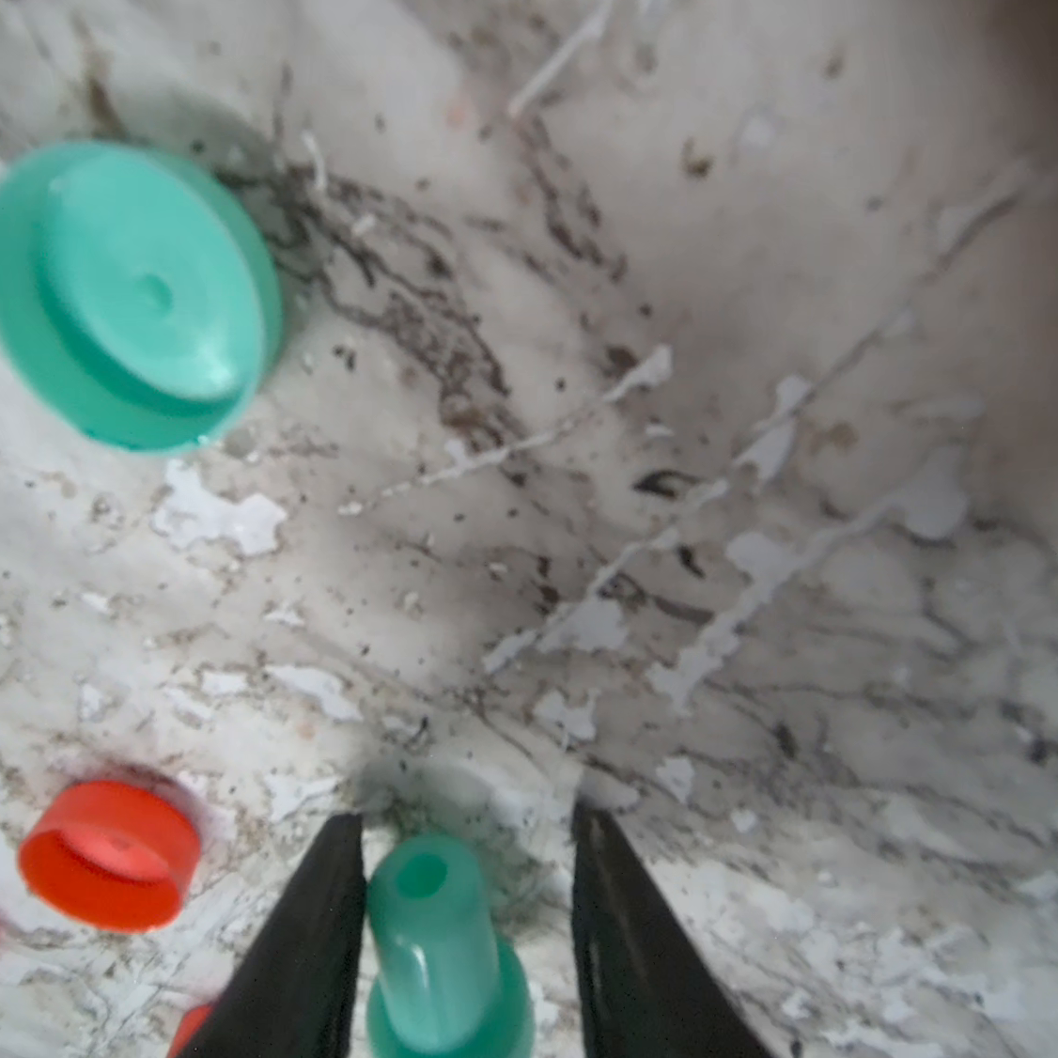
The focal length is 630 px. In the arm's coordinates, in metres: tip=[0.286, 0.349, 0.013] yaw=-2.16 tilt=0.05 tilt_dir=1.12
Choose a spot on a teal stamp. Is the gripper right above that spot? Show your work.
Teal stamp: at (438, 951)
Spot straight below the gripper: (454, 855)
Error right in the image ≈ -0.002 m
Error up in the image ≈ -0.001 m
Image right, in the arm's axes = (cos(yaw), sin(yaw)) = (cos(-2.16), sin(-2.16)) = (-0.556, -0.831)
Image up, in the arm's axes = (-sin(yaw), cos(yaw)) = (0.831, -0.556)
Move = error right · image right + error up · image up = -0.002 · (-0.556, -0.831) + (-0.001) · (0.831, -0.556) = (0.000, 0.002) m
New position = tip + move = (0.286, 0.349) + (0.000, 0.002) = (0.286, 0.351) m
Distance to move = √(0.000² + 0.002²) = 0.002 m
Lined up (within 0.02 m)? 0.002 < 0.02, so yes
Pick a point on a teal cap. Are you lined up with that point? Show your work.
Teal cap: at (130, 290)
Spot straight below the gripper: (454, 855)
Error right in the image ≈ -0.033 m
Error up in the image ≈ 0.077 m
Image right, in the arm's axes = (cos(yaw), sin(yaw)) = (cos(-2.16), sin(-2.16)) = (-0.556, -0.831)
Image up, in the arm's axes = (-sin(yaw), cos(yaw)) = (0.831, -0.556)
Move = error right · image right + error up · image up = -0.033 · (-0.556, -0.831) + 0.077 · (0.831, -0.556) = (0.082, -0.015) m
New position = tip + move = (0.286, 0.349) + (0.082, -0.015) = (0.368, 0.334) m
Distance to move = √(0.082² + (-0.015)²) = 0.083 m
Lined up (within 0.02 m)? 0.083 ≥ 0.02, so no
